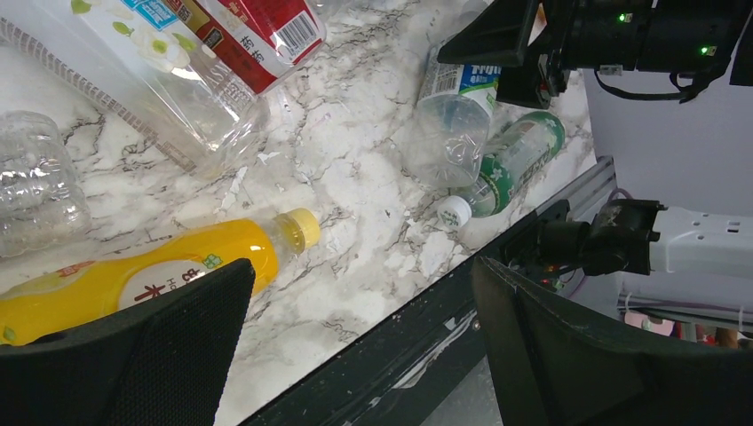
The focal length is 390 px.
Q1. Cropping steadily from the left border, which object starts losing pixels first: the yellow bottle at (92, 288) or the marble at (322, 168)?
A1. The yellow bottle

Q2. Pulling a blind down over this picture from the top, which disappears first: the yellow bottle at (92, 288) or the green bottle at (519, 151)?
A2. The green bottle

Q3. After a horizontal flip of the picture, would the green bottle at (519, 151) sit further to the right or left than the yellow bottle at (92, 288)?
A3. Left

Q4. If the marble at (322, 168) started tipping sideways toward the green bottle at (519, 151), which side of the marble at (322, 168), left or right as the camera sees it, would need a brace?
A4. Right

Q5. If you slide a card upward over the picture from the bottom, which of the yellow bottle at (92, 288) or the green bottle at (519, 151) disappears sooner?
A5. The yellow bottle

